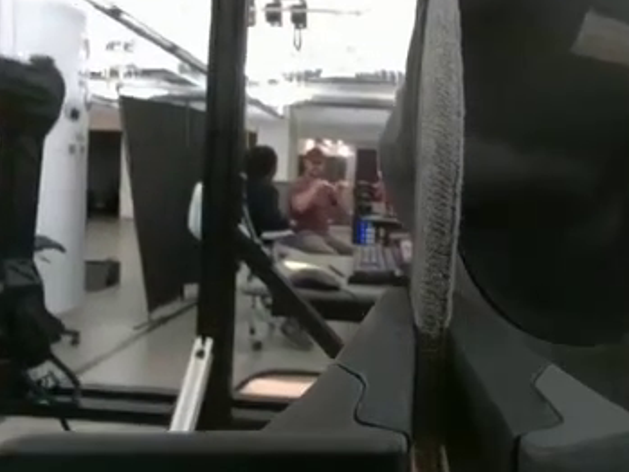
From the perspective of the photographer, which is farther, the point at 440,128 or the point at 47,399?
the point at 47,399

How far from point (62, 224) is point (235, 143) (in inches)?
144.77

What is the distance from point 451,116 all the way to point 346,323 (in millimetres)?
1119

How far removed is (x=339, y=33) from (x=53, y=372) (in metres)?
4.08

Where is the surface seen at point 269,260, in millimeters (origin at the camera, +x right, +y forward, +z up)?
(-50, 676, -27)

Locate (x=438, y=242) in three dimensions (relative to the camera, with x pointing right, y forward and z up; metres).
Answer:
(0.020, 0.091, -0.001)

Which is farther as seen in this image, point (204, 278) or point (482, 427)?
point (204, 278)

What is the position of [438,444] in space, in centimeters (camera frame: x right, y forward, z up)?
(1.9, 8.9, -3.2)

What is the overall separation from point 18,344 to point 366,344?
739 millimetres

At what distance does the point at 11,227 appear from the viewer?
713mm

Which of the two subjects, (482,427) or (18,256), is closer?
(482,427)

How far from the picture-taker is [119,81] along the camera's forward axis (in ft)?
15.12

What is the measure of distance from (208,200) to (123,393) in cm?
28.3

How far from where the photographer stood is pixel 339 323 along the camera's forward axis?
119.4cm

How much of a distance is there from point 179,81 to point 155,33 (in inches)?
15.71

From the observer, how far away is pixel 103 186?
16.315ft

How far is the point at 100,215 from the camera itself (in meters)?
5.00

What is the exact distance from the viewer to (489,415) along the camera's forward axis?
0.218ft

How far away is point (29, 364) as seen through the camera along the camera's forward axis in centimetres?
73.7

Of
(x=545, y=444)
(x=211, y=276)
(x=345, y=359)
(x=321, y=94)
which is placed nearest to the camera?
(x=545, y=444)

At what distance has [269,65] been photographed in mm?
4426

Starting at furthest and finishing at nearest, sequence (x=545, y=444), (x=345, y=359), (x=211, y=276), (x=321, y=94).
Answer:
(x=321, y=94), (x=211, y=276), (x=345, y=359), (x=545, y=444)

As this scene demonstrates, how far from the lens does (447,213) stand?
0.09 meters
